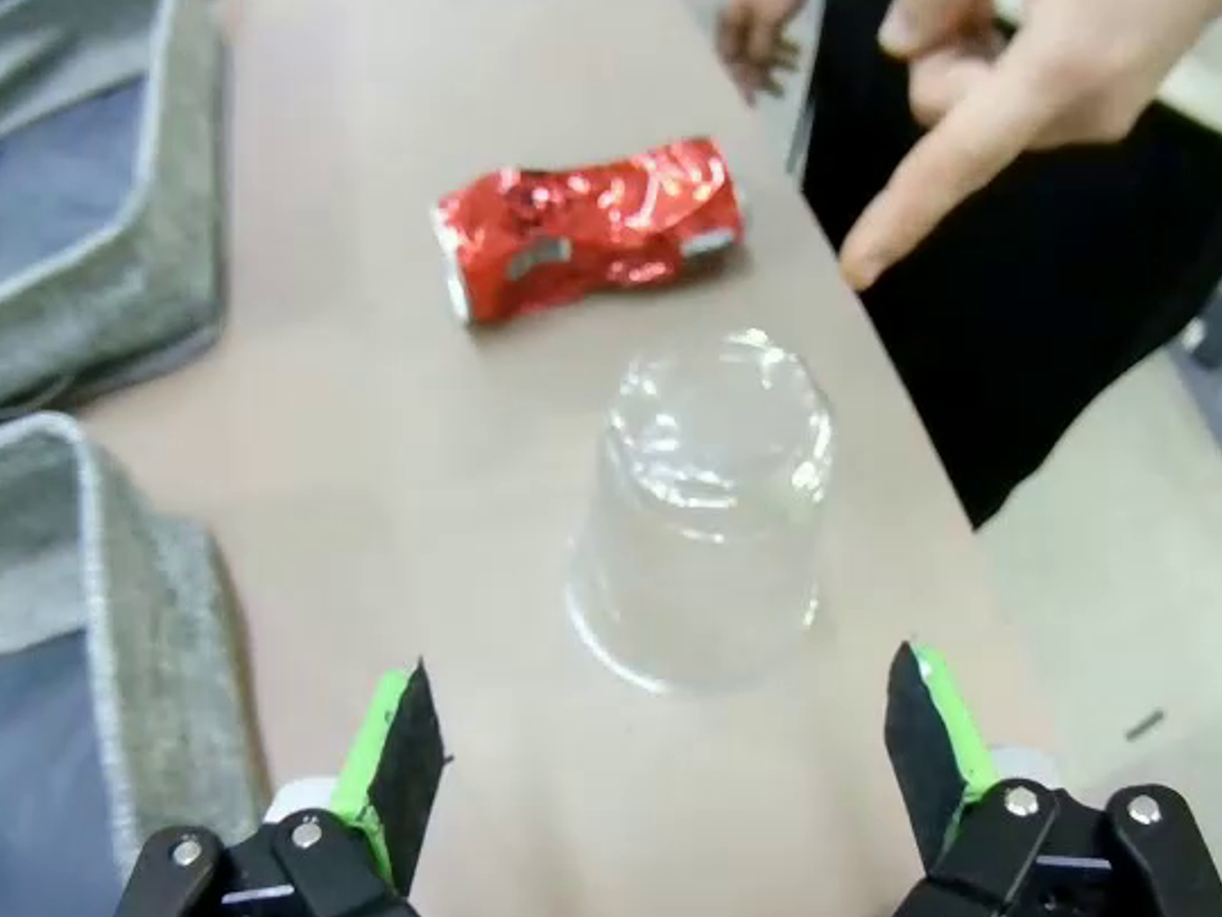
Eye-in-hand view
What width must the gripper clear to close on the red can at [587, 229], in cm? 5.2 cm
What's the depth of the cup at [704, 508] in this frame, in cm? 18.6 cm
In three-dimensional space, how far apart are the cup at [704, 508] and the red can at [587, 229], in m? 0.169 m
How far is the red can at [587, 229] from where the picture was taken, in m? 0.319 m
